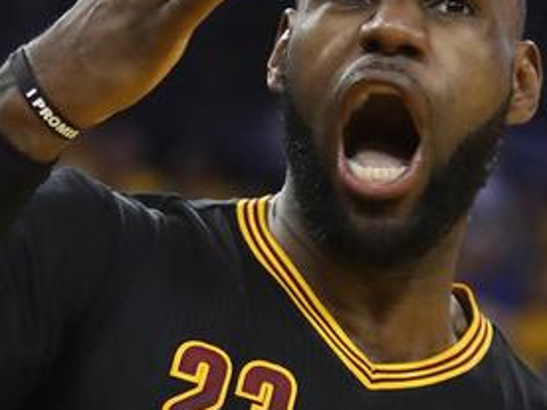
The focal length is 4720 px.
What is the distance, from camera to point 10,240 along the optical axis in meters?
4.92

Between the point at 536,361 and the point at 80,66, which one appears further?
the point at 536,361

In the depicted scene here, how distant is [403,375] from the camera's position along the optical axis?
18.5 feet

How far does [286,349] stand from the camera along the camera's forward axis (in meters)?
5.45

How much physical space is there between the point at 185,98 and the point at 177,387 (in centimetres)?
1676

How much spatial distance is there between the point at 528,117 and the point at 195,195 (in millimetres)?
14801

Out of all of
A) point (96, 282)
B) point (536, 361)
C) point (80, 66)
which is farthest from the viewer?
point (536, 361)

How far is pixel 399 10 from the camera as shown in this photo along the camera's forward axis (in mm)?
5403

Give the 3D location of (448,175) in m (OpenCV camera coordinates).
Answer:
(0.20, -0.03, 5.50)

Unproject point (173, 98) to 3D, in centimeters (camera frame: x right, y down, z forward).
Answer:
(-47, -50, 2197)

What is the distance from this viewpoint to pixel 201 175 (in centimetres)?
2142

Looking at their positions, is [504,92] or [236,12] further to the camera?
[236,12]

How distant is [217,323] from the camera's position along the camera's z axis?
5378 millimetres

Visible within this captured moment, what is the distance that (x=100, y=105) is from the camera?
4391 millimetres

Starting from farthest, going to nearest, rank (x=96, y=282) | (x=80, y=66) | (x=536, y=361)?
(x=536, y=361) > (x=96, y=282) > (x=80, y=66)

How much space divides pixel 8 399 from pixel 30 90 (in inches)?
25.2

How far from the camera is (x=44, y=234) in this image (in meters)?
5.04

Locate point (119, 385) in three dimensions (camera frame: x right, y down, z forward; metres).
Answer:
(-0.17, 0.20, 5.17)

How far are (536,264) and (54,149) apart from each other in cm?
1649

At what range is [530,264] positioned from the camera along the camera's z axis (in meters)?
20.8

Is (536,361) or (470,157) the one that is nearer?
(470,157)

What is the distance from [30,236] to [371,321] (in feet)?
2.71

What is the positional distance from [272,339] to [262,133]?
16.6 meters
